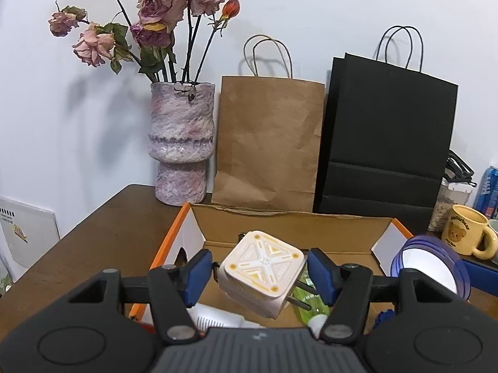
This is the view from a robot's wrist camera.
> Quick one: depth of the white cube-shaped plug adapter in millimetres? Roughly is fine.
140mm
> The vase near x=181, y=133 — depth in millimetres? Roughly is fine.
460mm
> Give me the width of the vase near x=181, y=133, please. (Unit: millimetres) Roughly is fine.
129mm
